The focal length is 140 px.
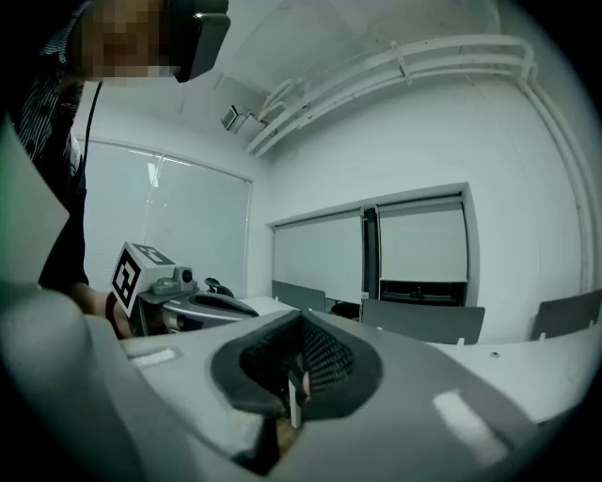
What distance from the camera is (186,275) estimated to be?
0.167 m

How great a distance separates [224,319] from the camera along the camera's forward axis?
120 millimetres
